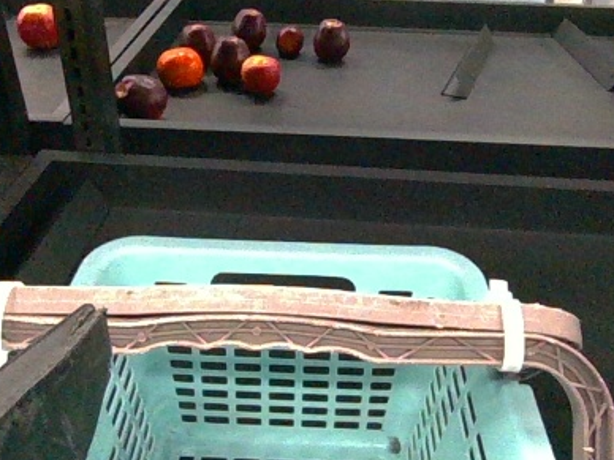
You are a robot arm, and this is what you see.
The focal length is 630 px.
How far is the spot at pixel column 102, row 255 from where the picture was taken? (in inches) Round it.
Maybe 18 inches.
Along the camera's depth axis, how much farther is the spot at pixel column 200, row 267 than the spot at pixel column 84, row 432? (in inches) Round it.
About 15 inches further away.
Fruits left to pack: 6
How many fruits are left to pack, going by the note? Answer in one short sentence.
There are 6 fruits left to pack.
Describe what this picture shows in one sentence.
A turquoise plastic basket with slotted sides sits in front of dark shelving that holds some red, orange and dark purple fruit, with a pinkish-brown band crossing the view.
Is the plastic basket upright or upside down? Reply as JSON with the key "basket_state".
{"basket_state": "upright"}
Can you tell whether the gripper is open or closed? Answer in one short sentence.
No, too little of the gripper can be made out to tell whether it is open or closed.
Along the viewing direction, how far away is the spot at column 260, row 315? (in inches) Round it.
I'd say 10 inches.
